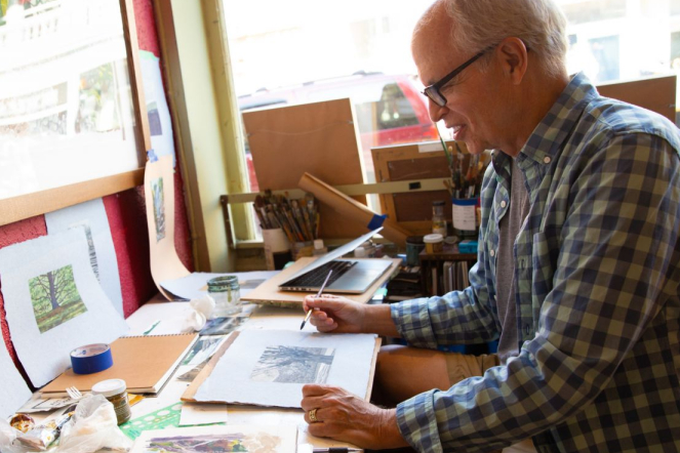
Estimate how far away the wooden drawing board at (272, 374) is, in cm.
120.5
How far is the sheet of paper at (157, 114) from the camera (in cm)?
200.2
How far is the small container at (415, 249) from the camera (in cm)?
198.2
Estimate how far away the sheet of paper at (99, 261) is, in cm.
162.5
